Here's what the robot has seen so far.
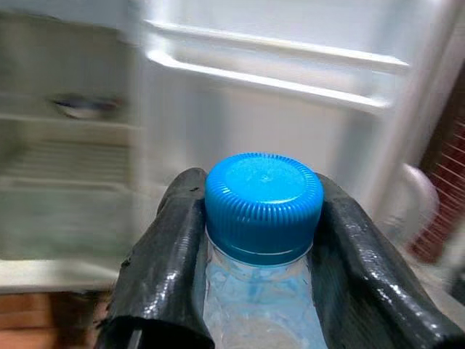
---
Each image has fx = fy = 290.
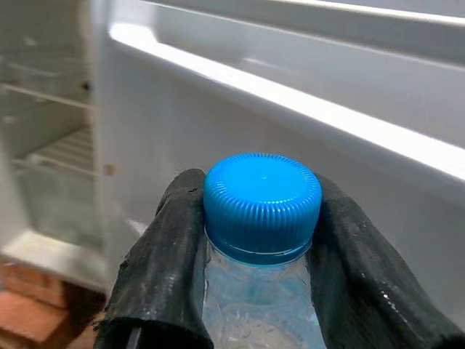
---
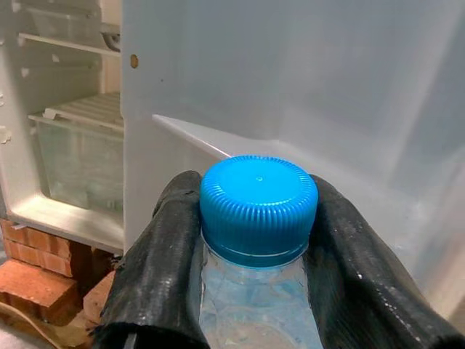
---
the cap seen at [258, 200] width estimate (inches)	1.1
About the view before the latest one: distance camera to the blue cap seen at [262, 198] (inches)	2.6
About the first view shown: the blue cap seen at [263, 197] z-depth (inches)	2.7
